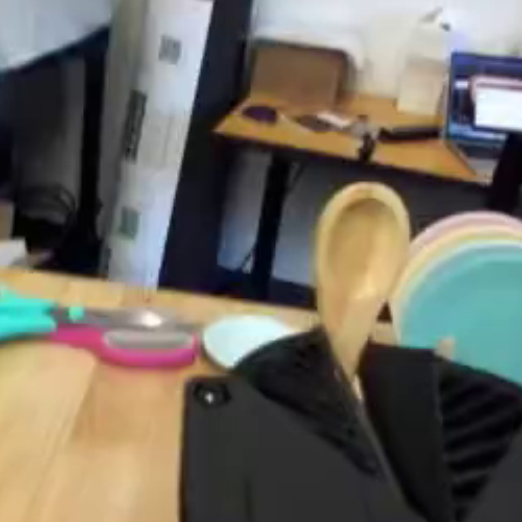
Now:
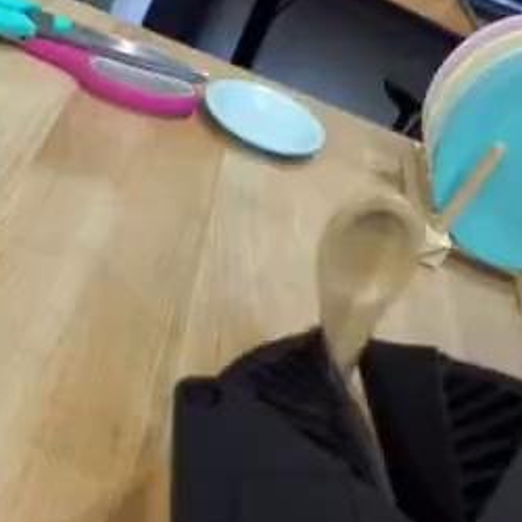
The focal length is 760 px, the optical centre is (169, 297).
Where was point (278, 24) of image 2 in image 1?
[289, 204]
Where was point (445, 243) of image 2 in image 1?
hidden
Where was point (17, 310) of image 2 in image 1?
out of view
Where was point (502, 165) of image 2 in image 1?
[460, 354]
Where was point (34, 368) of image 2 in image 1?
out of view
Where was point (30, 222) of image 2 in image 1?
[72, 501]
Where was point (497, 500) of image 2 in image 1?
on the gripper
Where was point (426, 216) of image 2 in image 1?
hidden
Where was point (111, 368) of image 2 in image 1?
out of view
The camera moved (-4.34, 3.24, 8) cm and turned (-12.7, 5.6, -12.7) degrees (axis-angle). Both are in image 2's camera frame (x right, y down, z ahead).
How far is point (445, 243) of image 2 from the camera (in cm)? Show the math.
Match in image 1: hidden, so can't triangulate
Depth by eye ≈ 41.0 cm
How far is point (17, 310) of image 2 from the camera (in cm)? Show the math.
Match in image 1: out of view, so can't triangulate
Depth by eye ≈ 28.9 cm
